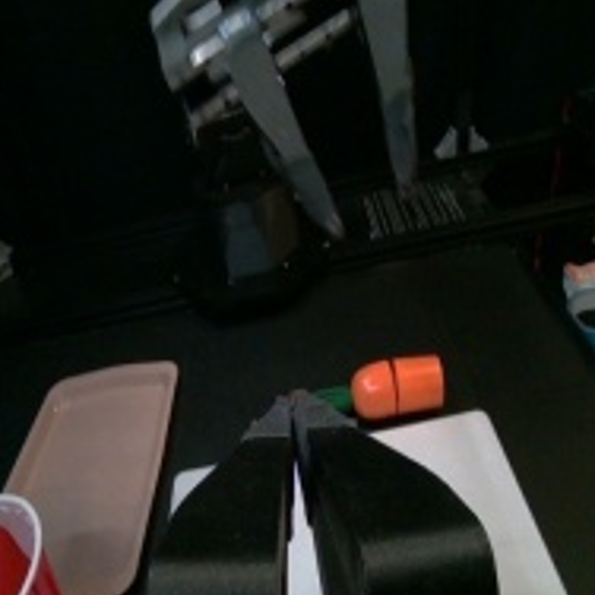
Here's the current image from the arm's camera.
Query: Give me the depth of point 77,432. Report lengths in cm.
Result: Point 77,432 lies at roughly 48.0 cm from the camera.
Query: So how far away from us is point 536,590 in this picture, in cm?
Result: The camera is separated from point 536,590 by 30.6 cm.
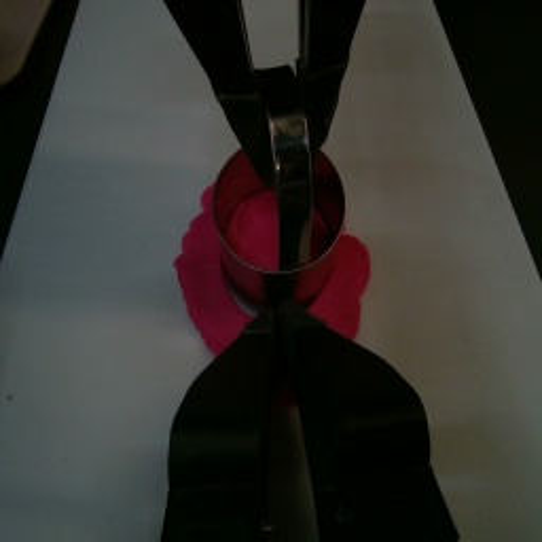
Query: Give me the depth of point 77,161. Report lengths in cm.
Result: Point 77,161 lies at roughly 18.0 cm from the camera.
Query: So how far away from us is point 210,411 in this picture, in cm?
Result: The camera is separated from point 210,411 by 7.5 cm.
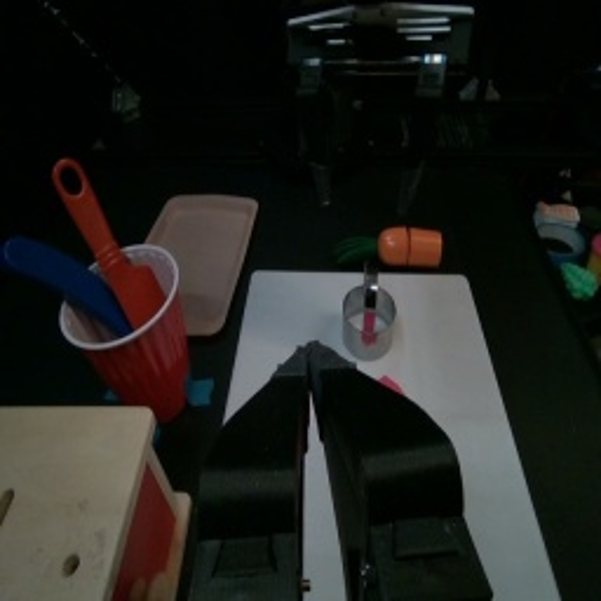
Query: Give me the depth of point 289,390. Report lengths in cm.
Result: Point 289,390 lies at roughly 10.3 cm from the camera.
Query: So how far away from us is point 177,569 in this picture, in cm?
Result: The camera is separated from point 177,569 by 27.3 cm.
